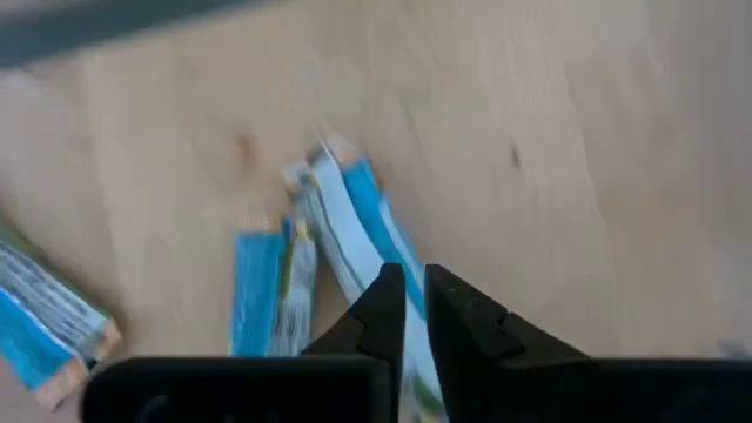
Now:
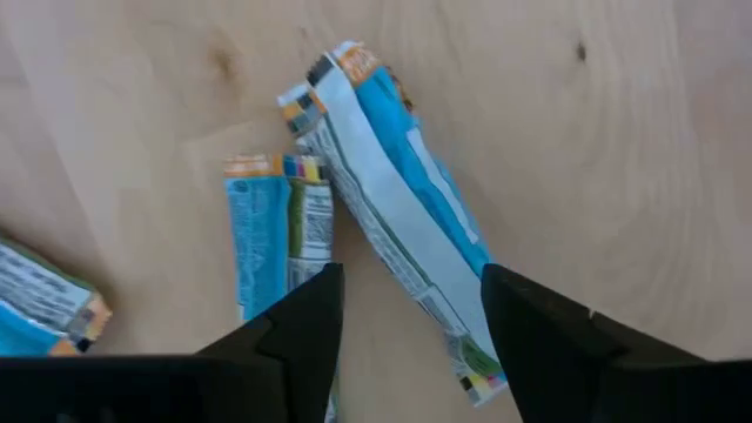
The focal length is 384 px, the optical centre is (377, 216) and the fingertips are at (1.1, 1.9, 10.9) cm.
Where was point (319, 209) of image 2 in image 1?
[304, 261]
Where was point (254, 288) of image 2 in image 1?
[244, 322]
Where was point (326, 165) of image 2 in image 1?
[314, 227]
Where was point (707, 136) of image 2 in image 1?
[615, 225]
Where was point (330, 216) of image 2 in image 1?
[313, 267]
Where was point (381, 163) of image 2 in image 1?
[355, 228]
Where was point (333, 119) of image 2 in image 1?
[323, 193]
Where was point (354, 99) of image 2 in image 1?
[341, 180]
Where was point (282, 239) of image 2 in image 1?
[273, 282]
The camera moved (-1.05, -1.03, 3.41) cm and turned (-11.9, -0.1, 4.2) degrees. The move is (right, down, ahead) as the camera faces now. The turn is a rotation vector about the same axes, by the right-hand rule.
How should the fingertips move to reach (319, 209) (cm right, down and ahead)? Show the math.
In image 1: (304, 261)
Lens distortion: small
With the camera's turn undone = (304, 261) rotated by (11.9, 0.1, -4.2) degrees = (306, 186)
Parallax in y = 186 - 209 = -23 px
Pixels from centre = 186 - 216 = -30 px
Depth = (focal length · move down - pixels from centre · move ahead) / parallax = (384 · (-1.03) - (-30) · 3.41) / (-23) = (-395.52 - (-102.3)) / (-23) = -293.22 / (-23) = 12.7 cm
Right of the camera = (x - centre x) · depth / focal length = (319 - 377) · 12.7 / 384 = -1.9 cm
Down from the camera = (y - centre y) · depth / focal length = (209 - 216) · 12.7 / 384 = -0.2 cm
From the fingertips = (right, down, depth) - fingertips = (-1.9, -0.2, 12.7) - (1.1, 1.9, 10.9) = (-3.0, -2.1, 1.8) cm
Would the fingertips close on that exact spot? no
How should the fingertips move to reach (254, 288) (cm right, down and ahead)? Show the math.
In image 1: (244, 322)
Lens distortion: small
With the camera's turn undone = (244, 322) rotated by (11.9, 0.1, -4.2) degrees = (255, 249)
Parallax in y = 249 - 288 = -39 px
Pixels from centre = 249 - 216 = 33 px
Depth = (focal length · move down - pixels from centre · move ahead) / parallax = (384 · (-1.03) - 33 · 3.41) / (-39) = (-395.52 - 112.53) / (-39) = -508.05 / (-39) = 13.0 cm
Right of the camera = (x - centre x) · depth / focal length = (254 - 377) · 13.0 / 384 = -4.2 cm
Down from the camera = (y - centre y) · depth / focal length = (288 - 216) · 13.0 / 384 = 2.4 cm
From the fingertips = (right, down, depth) - fingertips = (-4.2, 2.4, 13.0) - (1.1, 1.9, 10.9) = (-5.3, 0.5, 2.1) cm
Would the fingertips close on that exact spot? no
